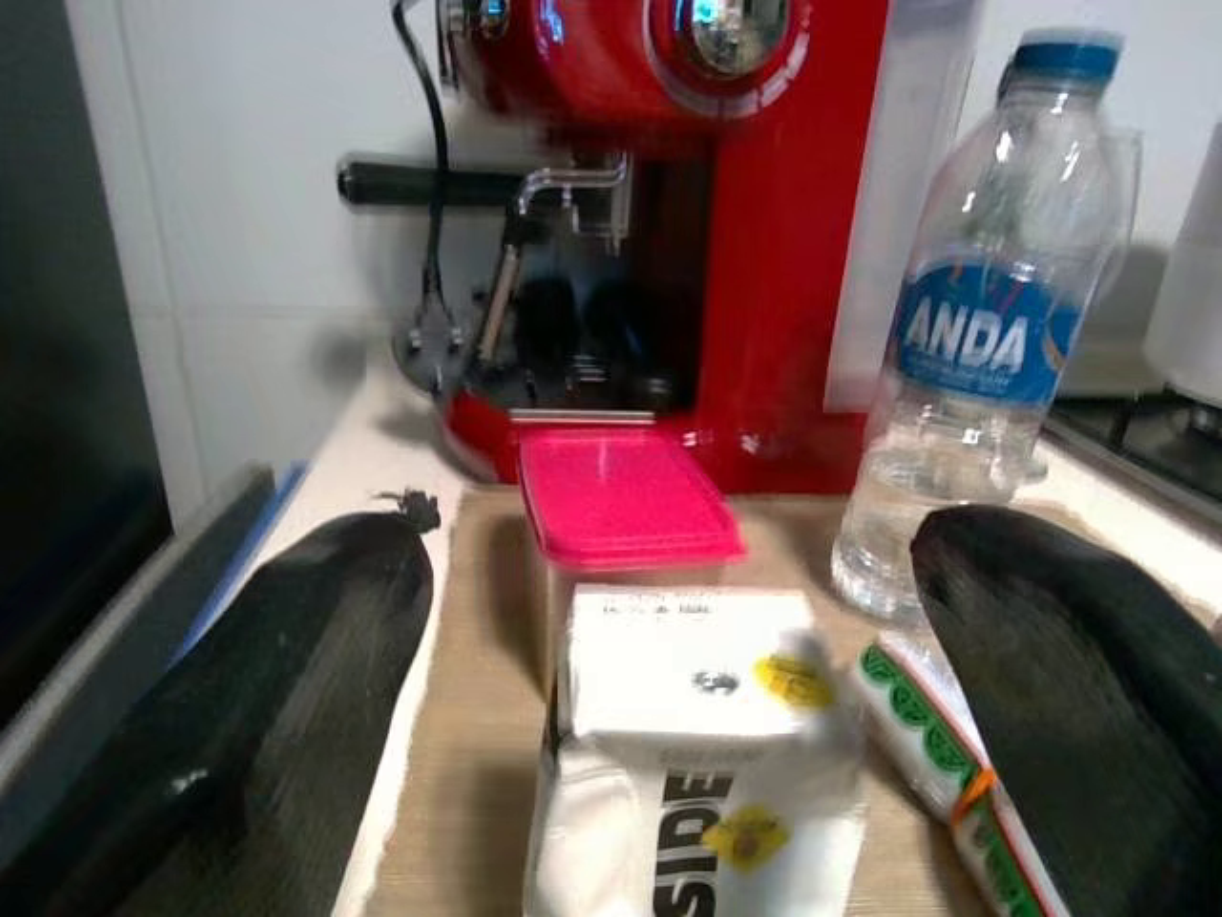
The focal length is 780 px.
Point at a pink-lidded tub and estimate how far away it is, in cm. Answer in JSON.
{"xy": [623, 520], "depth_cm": 25.0}
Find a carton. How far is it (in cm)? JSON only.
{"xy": [697, 765], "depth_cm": 12.1}
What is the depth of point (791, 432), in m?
0.40
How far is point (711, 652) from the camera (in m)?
0.14
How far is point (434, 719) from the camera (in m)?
0.25
